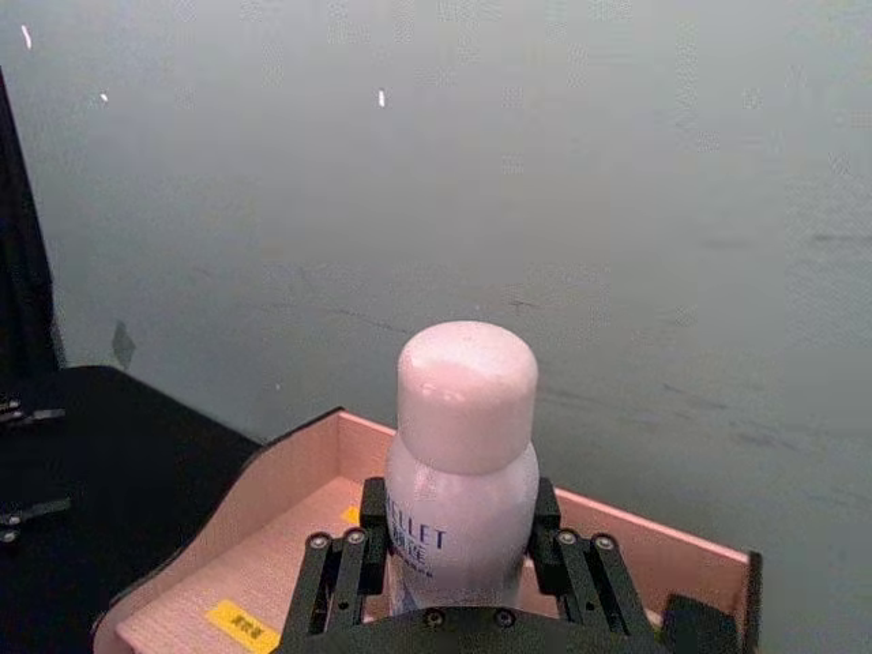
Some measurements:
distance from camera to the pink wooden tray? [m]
0.326m
